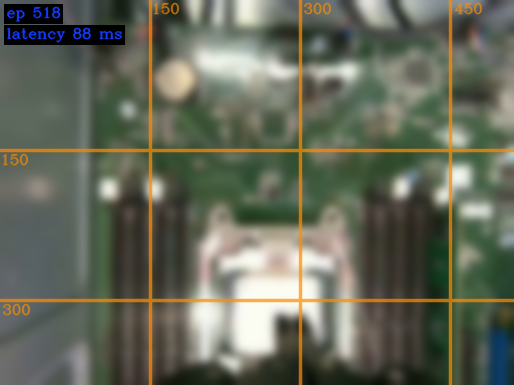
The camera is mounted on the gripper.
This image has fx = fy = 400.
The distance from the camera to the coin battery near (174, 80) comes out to 19.5cm.
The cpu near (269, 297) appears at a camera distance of 19.2cm.
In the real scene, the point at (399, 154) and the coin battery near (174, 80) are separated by 12.0cm, point to point.
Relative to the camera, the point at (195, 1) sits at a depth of 21.9cm.
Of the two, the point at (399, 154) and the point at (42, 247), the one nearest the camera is the point at (42, 247).
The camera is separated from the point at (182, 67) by 19.5cm.
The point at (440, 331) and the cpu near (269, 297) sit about 8.3cm from each other.
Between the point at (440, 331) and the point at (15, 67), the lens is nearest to the point at (15, 67).
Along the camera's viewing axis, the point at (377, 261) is 19.8cm out.
